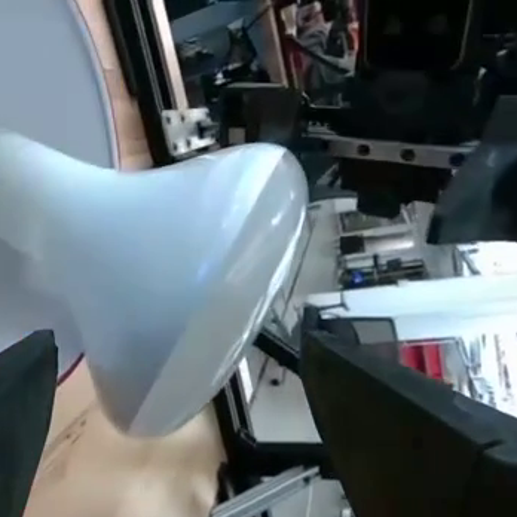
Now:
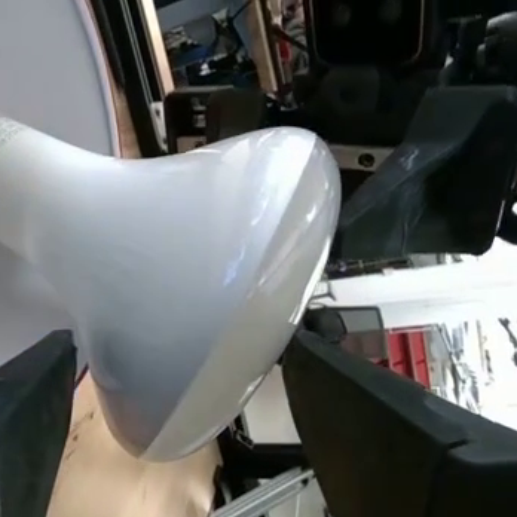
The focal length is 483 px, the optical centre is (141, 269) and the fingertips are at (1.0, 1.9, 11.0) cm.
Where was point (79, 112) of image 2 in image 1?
[81, 125]
